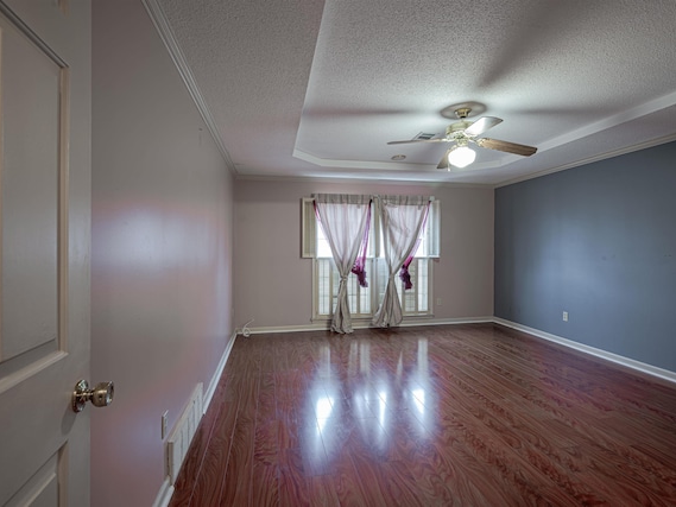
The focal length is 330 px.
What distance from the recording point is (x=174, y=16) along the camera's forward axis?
4.75ft

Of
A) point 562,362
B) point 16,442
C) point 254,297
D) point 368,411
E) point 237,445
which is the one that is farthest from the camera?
point 254,297

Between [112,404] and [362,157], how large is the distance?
3.64m

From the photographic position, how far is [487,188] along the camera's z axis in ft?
17.6

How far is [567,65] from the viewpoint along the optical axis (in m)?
2.03

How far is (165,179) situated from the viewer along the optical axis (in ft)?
5.16

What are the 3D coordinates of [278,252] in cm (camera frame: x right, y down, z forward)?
(-86, -2, 471)

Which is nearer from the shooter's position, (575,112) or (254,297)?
(575,112)

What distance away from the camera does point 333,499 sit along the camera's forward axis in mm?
1606

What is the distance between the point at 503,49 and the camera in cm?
186

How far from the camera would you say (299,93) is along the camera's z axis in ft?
6.92

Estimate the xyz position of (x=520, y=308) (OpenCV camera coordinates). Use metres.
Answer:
(2.72, 0.81, 4.83)

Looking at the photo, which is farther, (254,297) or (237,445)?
(254,297)

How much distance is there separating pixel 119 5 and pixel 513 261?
17.2ft

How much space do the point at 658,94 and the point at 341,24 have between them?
2.43 meters

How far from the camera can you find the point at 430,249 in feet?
16.9

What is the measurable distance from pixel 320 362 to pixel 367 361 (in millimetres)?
516

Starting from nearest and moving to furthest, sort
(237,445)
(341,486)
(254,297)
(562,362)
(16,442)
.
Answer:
(16,442), (341,486), (237,445), (562,362), (254,297)

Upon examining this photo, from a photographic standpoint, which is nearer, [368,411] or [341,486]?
[341,486]

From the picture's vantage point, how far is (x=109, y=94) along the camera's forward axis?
1.06 metres

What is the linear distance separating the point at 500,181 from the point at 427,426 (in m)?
4.10

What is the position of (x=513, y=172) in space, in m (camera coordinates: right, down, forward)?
(2.41, -1.11, 4.46)

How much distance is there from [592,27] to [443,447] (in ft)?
8.15
